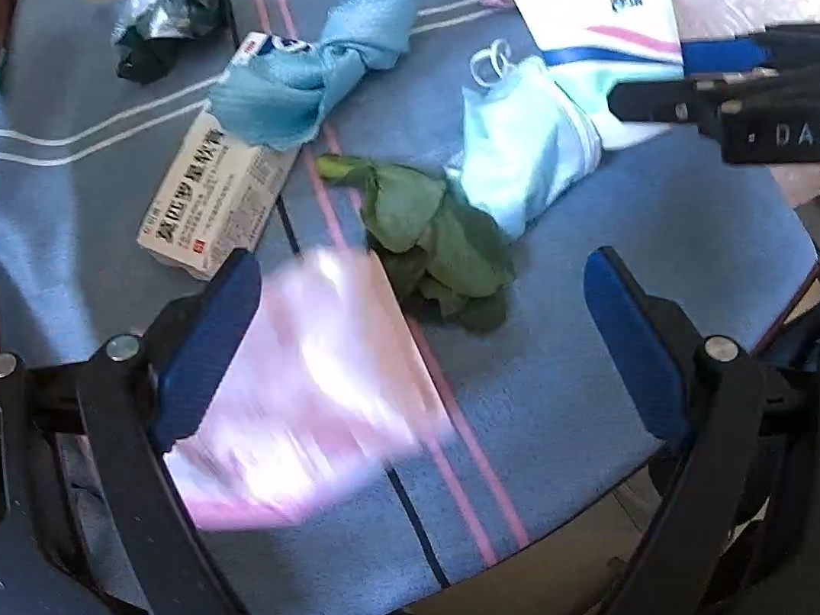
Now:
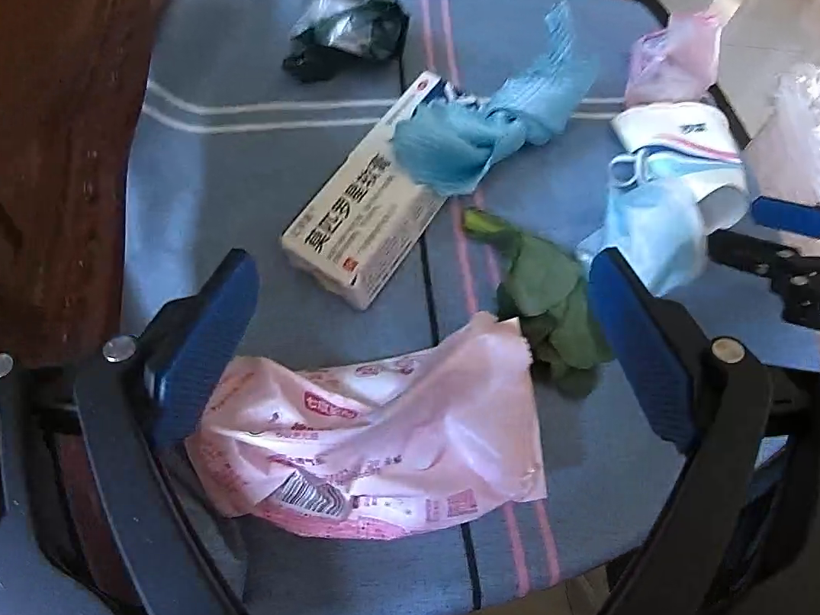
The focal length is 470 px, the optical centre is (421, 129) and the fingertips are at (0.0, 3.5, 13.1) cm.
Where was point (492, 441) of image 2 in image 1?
[376, 389]
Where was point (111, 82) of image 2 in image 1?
out of view
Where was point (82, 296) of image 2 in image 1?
out of view
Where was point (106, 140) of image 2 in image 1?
out of view
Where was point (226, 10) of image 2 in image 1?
[65, 40]
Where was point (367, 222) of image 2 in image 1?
[208, 199]
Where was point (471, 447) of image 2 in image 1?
[352, 400]
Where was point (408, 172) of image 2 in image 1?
[239, 137]
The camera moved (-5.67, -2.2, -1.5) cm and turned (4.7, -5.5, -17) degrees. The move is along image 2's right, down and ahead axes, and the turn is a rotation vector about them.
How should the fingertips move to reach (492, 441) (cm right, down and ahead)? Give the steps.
Match in image 1: (376, 389)
Lens distortion: too large to triangulate
Estimated depth ≈ 13.3 cm
Right of the camera ≈ 2.4 cm
Down from the camera ≈ 10.7 cm
From the fingertips = (right, down, depth) − fingertips = (2.4, 10.7, 13.3) − (0.0, 3.5, 13.1) = (2.4, 7.2, 0.2) cm
Between the fingers? no
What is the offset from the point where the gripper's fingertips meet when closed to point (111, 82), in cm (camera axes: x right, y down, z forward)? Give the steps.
Match in image 1: out of view, so can't triangulate
Estimated depth ≈ 15.8 cm
Right of the camera ≈ -12.4 cm
Down from the camera ≈ -1.9 cm
From the fingertips = (right, down, depth) − fingertips = (-12.4, -1.9, 15.8) − (0.0, 3.5, 13.1) = (-12.4, -5.4, 2.7) cm
Between the fingers? no
